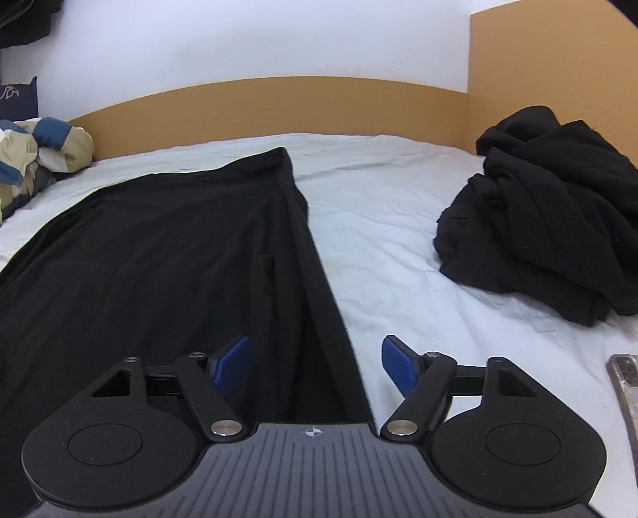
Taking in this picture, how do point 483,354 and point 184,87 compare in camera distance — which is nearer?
point 483,354

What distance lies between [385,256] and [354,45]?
2.944 feet

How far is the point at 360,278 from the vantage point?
0.259 m

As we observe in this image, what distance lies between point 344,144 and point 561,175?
658 mm

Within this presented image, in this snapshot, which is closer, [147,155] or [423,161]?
[423,161]

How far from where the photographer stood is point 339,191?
0.441m

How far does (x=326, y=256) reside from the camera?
29.0cm

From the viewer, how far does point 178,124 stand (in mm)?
885

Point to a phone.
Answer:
[628, 391]

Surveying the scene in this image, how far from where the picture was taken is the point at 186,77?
82.2 centimetres

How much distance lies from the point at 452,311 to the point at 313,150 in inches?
23.28

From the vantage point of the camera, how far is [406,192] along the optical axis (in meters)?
0.444

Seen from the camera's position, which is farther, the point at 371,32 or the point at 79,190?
the point at 371,32

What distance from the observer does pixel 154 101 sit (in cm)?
83.2

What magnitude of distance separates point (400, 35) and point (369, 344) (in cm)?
105.1

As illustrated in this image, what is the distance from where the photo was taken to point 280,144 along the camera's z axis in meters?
0.770

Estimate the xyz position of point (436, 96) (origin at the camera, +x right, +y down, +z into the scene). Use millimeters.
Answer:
(422, -602, 853)

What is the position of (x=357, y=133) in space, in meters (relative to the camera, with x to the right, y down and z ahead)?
(0.141, -0.458, 0.930)
